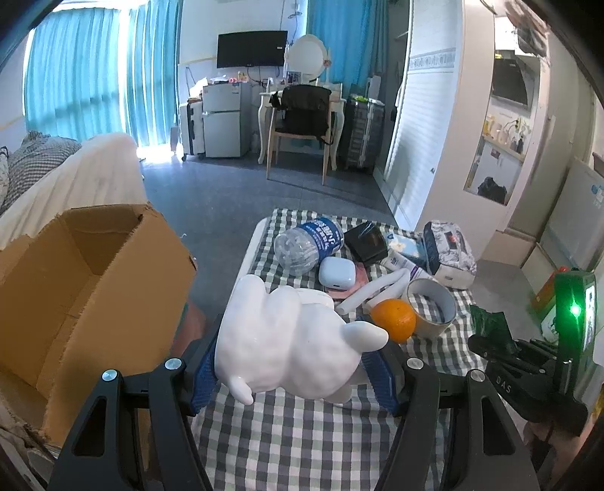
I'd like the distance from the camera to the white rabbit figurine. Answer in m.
0.085 m

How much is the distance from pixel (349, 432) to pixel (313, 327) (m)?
0.169 m

